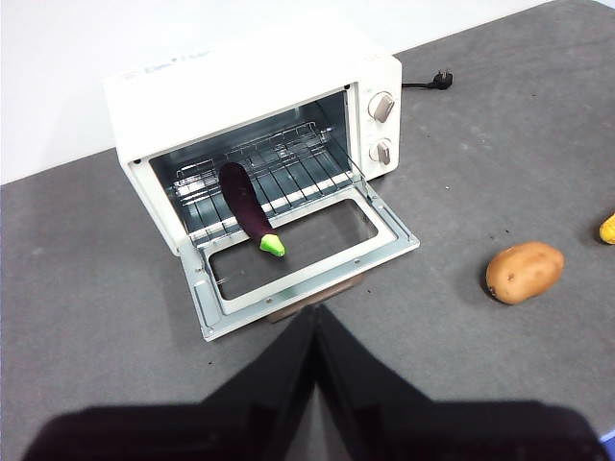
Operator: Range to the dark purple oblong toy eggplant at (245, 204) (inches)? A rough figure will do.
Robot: 22
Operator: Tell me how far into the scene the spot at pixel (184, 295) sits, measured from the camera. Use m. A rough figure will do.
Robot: 0.60
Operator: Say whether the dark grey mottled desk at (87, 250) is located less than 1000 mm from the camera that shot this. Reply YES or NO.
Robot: YES
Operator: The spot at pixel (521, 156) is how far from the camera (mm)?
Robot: 701
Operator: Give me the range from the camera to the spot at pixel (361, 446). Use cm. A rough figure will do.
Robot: 7
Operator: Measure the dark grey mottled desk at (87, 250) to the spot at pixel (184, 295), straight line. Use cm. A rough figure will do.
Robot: 20
